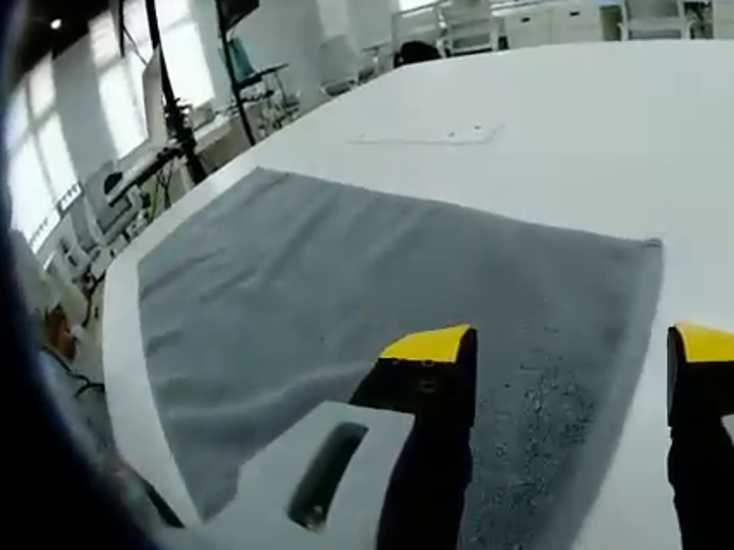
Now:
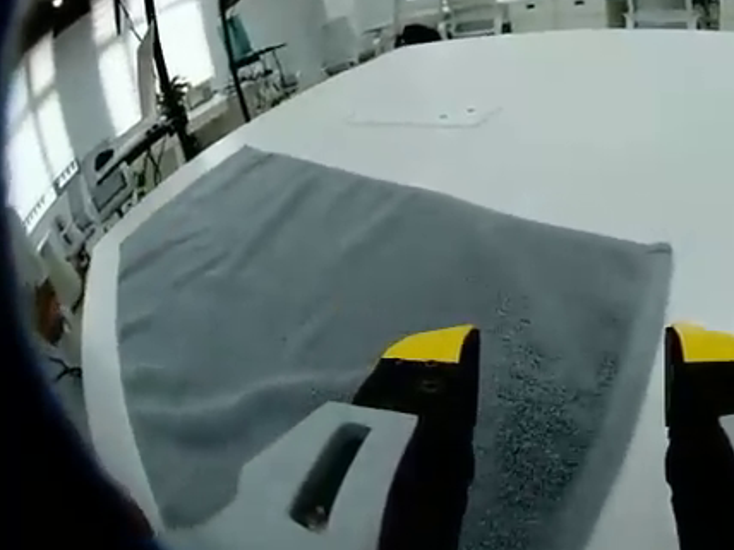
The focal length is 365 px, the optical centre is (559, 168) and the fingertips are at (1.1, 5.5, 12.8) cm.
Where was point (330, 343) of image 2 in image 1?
[363, 345]
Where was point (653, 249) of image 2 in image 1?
[645, 244]
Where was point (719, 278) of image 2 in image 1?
[704, 271]
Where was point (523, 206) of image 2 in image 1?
[529, 211]
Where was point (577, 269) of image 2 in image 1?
[580, 268]
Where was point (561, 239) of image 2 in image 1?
[564, 240]
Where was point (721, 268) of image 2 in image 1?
[706, 262]
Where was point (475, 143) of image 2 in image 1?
[482, 157]
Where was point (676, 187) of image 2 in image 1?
[667, 192]
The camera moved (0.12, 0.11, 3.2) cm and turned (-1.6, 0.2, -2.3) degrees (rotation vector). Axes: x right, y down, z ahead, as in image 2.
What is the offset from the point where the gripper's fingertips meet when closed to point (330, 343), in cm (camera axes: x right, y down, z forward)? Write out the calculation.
Same point in image 1: (363, 345)
Lens distortion: too large to triangulate
Depth by eye ≈ 15.4 cm
Right of the camera ≈ -12.6 cm
Down from the camera ≈ 9.7 cm
From the fingertips = (right, down, depth) - fingertips = (-12.6, 9.7, 15.4) - (1.1, 5.5, 12.8) = (-13.7, 4.2, 2.6) cm
Between the fingers? no
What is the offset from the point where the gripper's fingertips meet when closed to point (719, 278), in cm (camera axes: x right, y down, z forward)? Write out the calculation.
Same point in image 1: (704, 271)
Lens distortion: too large to triangulate
Depth by eye ≈ 17.5 cm
Right of the camera ≈ 8.6 cm
Down from the camera ≈ 5.9 cm
From the fingertips = (right, down, depth) - fingertips = (8.6, 5.9, 17.5) - (1.1, 5.5, 12.8) = (7.5, 0.4, 4.7) cm
Between the fingers? no
